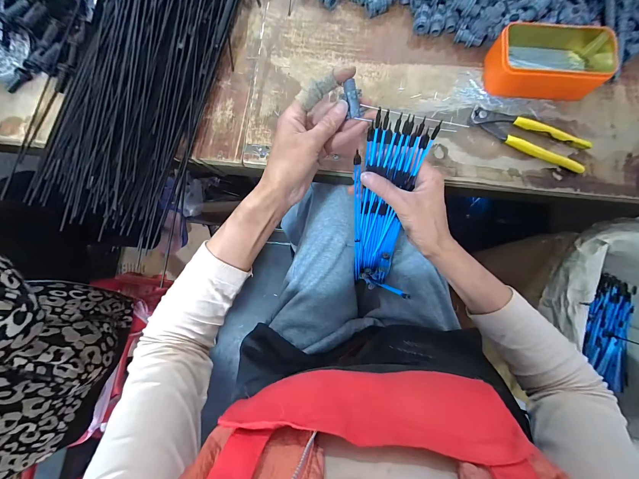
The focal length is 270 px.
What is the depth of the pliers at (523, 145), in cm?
37.0
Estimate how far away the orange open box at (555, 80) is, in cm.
37.1
